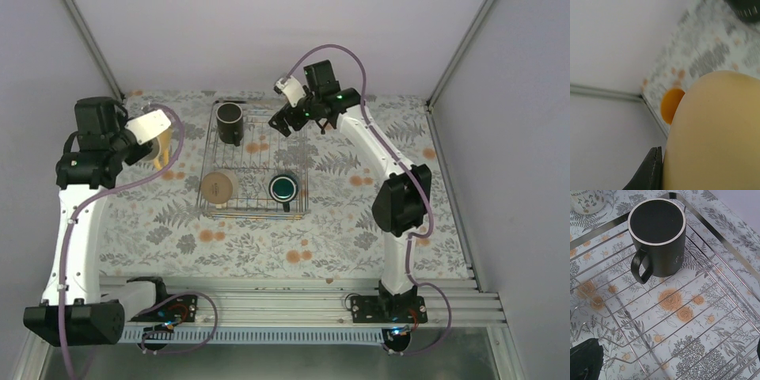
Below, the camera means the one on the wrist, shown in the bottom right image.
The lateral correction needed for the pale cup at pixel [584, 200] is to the left.
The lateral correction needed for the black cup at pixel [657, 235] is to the left.
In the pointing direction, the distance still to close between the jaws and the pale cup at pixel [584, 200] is 0.344 meters.
